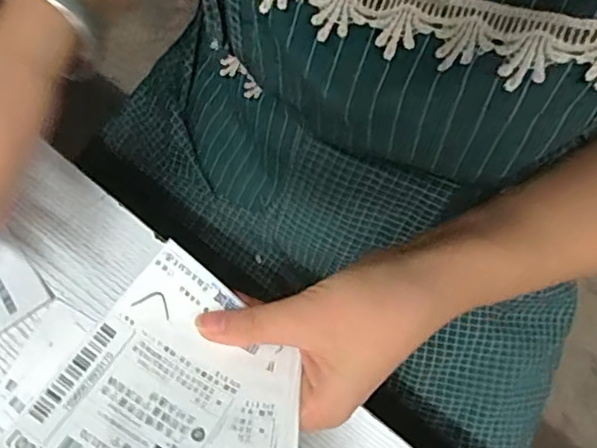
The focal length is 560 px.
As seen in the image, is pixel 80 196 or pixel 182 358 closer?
pixel 182 358

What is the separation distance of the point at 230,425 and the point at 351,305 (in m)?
0.075

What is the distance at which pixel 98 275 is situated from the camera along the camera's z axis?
1.095ft

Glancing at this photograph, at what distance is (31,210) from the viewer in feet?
1.106

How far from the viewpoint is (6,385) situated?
302 millimetres

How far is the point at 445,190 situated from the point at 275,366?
186 millimetres

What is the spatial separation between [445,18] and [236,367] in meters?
0.175

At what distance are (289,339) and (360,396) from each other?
0.041 meters

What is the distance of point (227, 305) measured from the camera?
273 mm

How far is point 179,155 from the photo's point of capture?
47.2cm

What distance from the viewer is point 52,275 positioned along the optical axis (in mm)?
329

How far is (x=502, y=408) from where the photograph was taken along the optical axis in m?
0.474

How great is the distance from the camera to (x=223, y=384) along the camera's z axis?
0.251 m

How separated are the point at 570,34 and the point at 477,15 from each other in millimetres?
36

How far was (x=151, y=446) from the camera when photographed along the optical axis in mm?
223

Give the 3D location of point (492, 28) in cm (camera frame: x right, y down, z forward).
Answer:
(7.3, -7.6, 24.3)

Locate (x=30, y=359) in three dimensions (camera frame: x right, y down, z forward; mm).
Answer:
(-160, 81, 309)

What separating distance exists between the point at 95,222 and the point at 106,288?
0.147 ft

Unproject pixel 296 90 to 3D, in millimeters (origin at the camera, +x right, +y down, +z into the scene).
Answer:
(-4, -71, 316)
